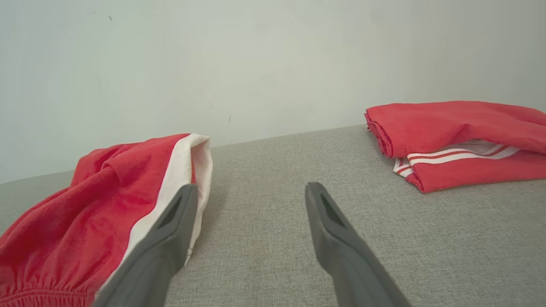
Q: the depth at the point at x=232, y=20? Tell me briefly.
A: Roughly 54.8cm from the viewpoint.
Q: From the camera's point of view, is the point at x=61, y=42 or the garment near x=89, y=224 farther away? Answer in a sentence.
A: The point at x=61, y=42 is the farther one.
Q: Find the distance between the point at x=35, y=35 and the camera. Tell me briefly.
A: Maybe 56.6cm.
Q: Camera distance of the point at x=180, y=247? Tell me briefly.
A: Roughly 8.2cm.
